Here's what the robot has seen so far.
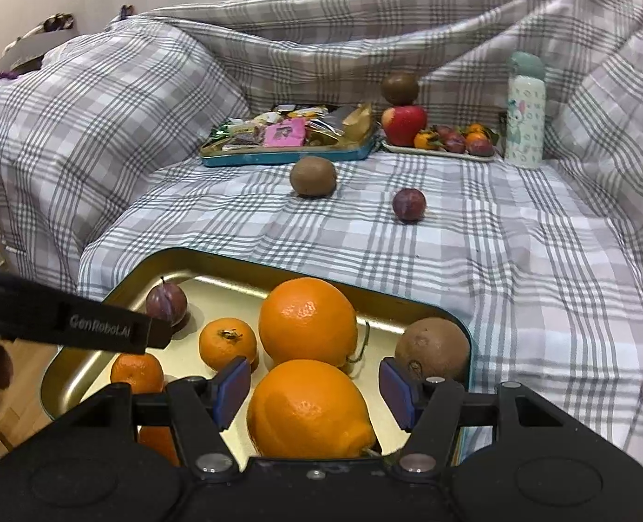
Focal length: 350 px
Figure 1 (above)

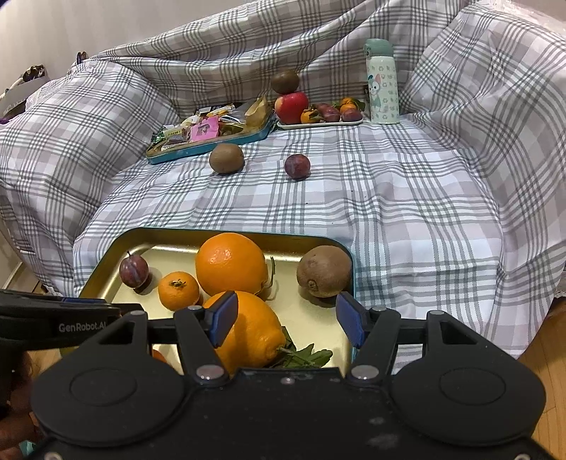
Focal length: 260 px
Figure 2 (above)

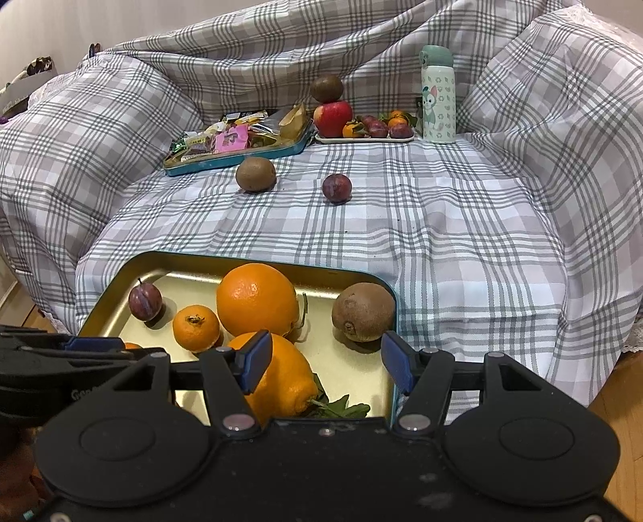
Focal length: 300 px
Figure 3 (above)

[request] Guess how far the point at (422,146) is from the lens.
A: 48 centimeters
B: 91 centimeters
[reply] A: 48 centimeters
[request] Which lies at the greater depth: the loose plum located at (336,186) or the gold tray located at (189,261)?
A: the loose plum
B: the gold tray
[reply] A: the loose plum
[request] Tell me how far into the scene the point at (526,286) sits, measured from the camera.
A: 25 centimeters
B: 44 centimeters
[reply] A: 25 centimeters
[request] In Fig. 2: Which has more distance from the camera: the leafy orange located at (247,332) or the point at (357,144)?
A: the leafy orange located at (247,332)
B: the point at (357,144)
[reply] B: the point at (357,144)
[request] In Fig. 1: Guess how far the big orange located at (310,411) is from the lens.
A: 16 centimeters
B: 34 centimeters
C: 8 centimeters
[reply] A: 16 centimeters
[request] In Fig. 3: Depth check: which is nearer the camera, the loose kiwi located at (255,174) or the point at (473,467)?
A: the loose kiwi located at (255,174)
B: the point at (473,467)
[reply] B: the point at (473,467)
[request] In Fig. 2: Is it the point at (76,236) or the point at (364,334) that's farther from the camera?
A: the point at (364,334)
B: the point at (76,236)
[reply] B: the point at (76,236)
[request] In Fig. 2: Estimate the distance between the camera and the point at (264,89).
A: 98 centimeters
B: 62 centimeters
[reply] B: 62 centimeters
